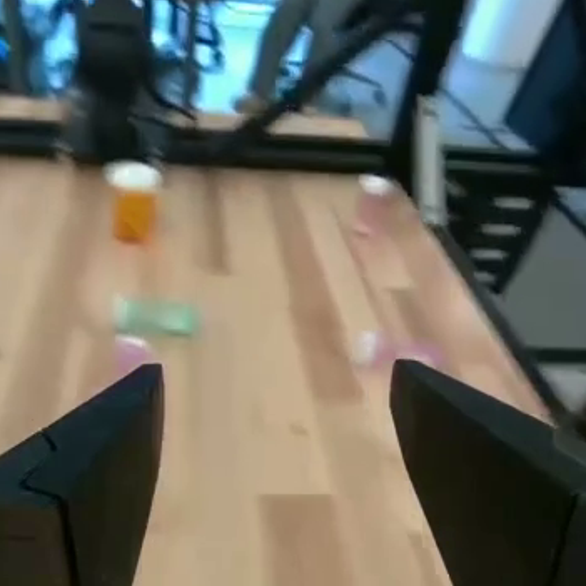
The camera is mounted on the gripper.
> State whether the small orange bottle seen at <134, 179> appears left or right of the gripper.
Left.
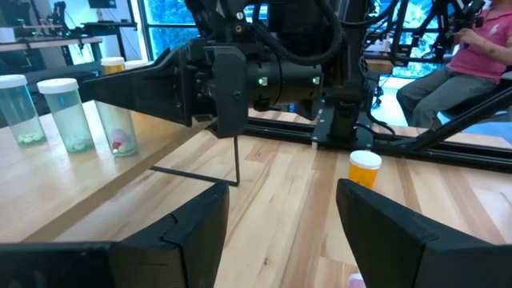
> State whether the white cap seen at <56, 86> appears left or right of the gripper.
Left.
